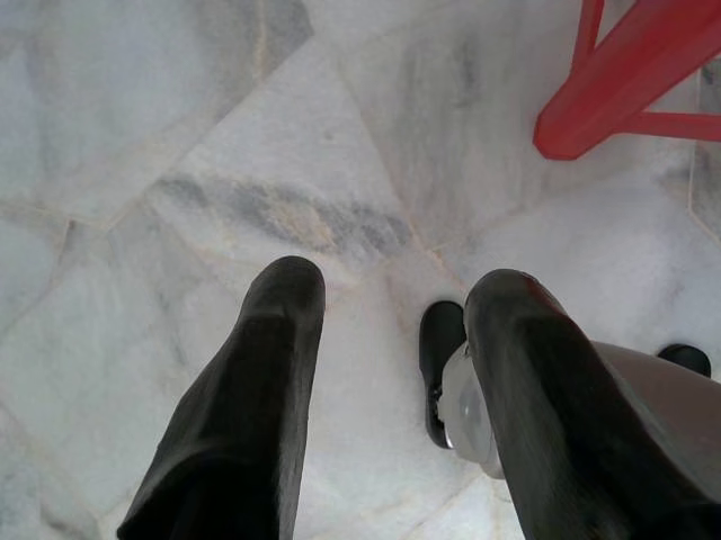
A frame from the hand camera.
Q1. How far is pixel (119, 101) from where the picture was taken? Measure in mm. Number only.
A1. 717

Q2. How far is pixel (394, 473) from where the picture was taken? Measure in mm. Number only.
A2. 651

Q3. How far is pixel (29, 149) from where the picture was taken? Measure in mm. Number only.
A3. 736

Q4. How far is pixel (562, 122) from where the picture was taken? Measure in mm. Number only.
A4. 566

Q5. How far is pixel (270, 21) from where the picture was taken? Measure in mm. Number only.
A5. 691

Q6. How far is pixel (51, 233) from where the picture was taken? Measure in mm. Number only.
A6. 727

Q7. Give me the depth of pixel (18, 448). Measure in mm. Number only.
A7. 723

